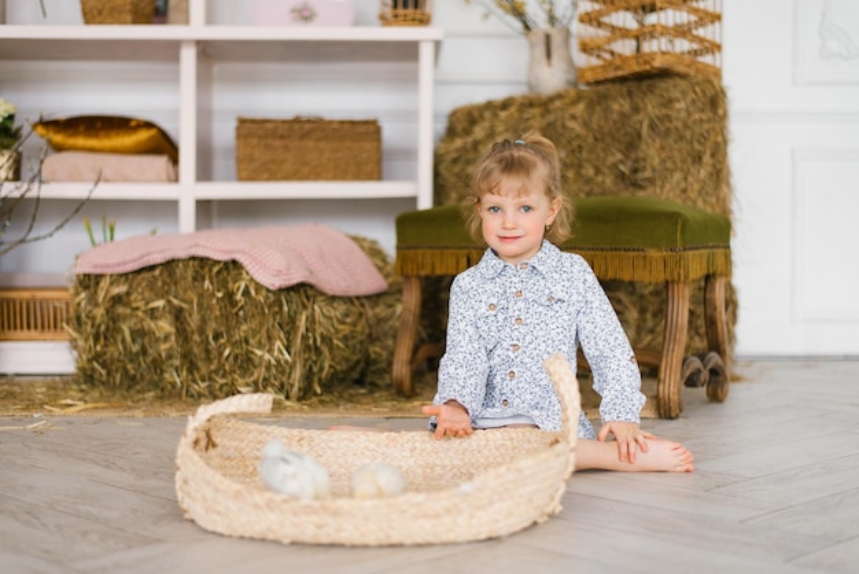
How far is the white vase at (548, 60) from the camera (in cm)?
340.4
